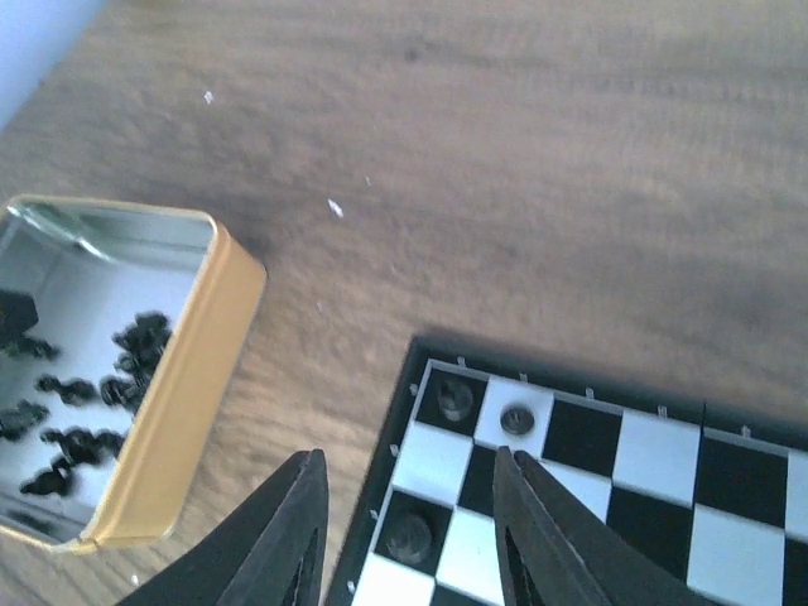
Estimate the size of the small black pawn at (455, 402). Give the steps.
Actual size ≈ 2.1 cm
Edges: (455, 379), (455, 421)
Size in pixels = 421 − 379 = 42 px
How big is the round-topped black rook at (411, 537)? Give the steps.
Actual size ≈ 2.2 cm
Edges: (400, 562), (421, 516)
Size in pixels = √((421 − 400)² + (562 − 516)²) = 51 px
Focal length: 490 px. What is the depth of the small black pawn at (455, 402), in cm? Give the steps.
Distance = focal length × actual size ÷ size in pixels = 490 × 2.1 ÷ 42 = 24.5 cm
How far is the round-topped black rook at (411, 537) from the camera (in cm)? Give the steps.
Distance = focal length × actual size ÷ size in pixels = 490 × 2.2 ÷ 51 = 21.1 cm
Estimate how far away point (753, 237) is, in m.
0.259
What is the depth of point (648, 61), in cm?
32.2
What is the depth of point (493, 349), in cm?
26.8
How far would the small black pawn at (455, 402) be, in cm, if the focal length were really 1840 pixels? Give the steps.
Distance = focal length × actual size ÷ size in pixels = 1840 × 2.1 ÷ 42 = 92.0 cm
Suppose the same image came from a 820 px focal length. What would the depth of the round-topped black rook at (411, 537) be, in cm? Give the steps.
Distance = focal length × actual size ÷ size in pixels = 820 × 2.2 ÷ 51 = 35.4 cm
